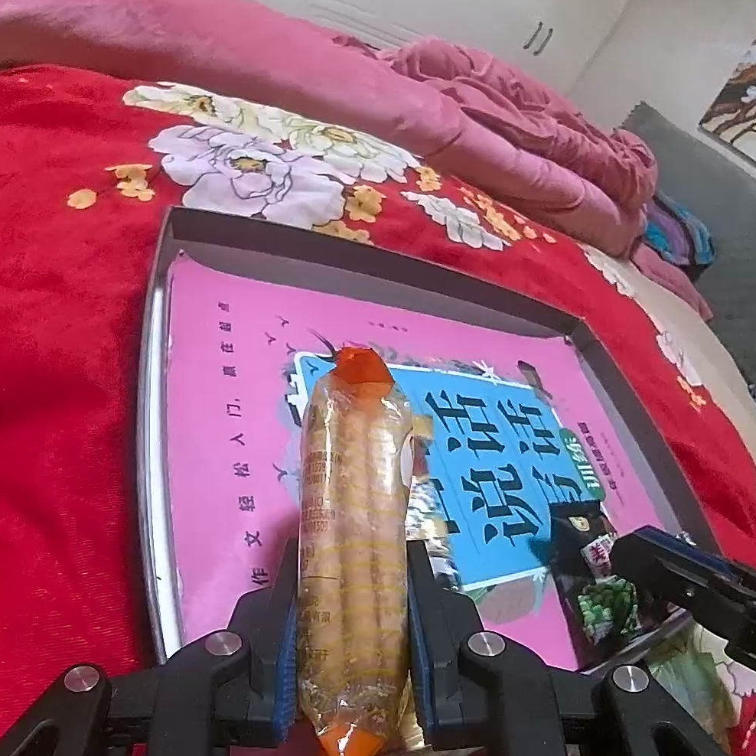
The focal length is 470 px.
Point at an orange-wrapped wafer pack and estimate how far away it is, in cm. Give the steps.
Pixel: (359, 420)
Opposite edges: (300, 565), (405, 567)
Apparent size = √((405 − 300)² + (567 − 565)²) = 105 px
Real size ≈ 2.3 cm
Distance = focal length × real size / apparent size = 470 × 2.3 / 105 = 10.3 cm
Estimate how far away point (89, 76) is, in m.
0.32
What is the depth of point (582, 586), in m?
0.18
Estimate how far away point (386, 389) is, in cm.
11.8
